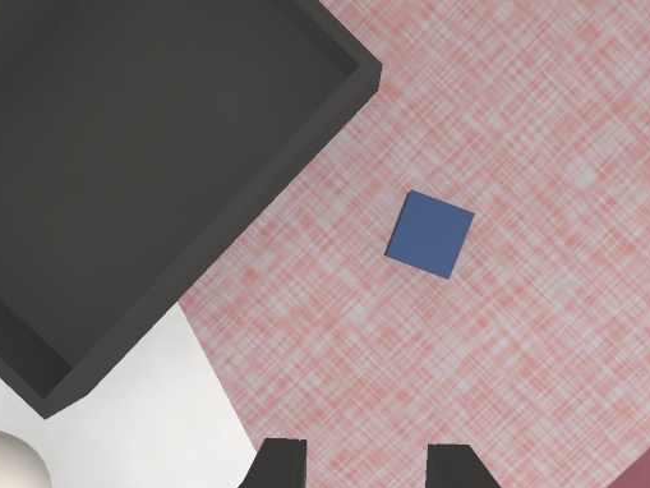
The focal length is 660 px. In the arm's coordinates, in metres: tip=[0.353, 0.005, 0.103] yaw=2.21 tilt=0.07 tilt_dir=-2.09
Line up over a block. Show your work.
Block: pixel (429, 234)
Where the gripper would land: (359, 365)
Offset right in the image ≈ 0.026 m
Offset up in the image ≈ 0.059 m
Image right, in the arm's axes = (cos(yaw), sin(yaw)) = (cos(2.21), sin(2.21)) = (-0.597, 0.803)
Image up, in the arm's axes = (-sin(yaw), cos(yaw)) = (-0.803, -0.597)
Move = offset right × image right + offset up × image up = 0.026 × (-0.597, 0.803) + 0.059 × (-0.803, -0.597) = (-0.063, -0.014) m
New position = tip + move = (0.353, 0.005) + (-0.063, -0.014) = (0.290, -0.009) m
Distance to move = √((-0.063)² + (-0.014)²) = 0.065 m
Lined up to begin with (within 0.02 m)? 0.065 ≥ 0.02, so no
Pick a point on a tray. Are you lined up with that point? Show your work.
Tray: pixel (111, 165)
Where the gripper would land: (359, 365)
Offset right in the image ≈ -0.113 m
Offset up in the image ≈ 0.086 m
Image right, in the arm's axes = (cos(yaw), sin(yaw)) = (cos(2.21), sin(2.21)) = (-0.597, 0.803)
Image up, in the arm's axes = (-sin(yaw), cos(yaw)) = (-0.803, -0.597)
Move = offset right × image right + offset up × image up = -0.113 × (-0.597, 0.803) + 0.086 × (-0.803, -0.597) = (-0.002, -0.142) m
New position = tip + move = (0.353, 0.005) + (-0.002, -0.142) = (0.351, -0.137) m
Distance to move = √((-0.002)² + (-0.142)²) = 0.142 m
Lined up (within 0.02 m)? 0.142 ≥ 0.02, so no
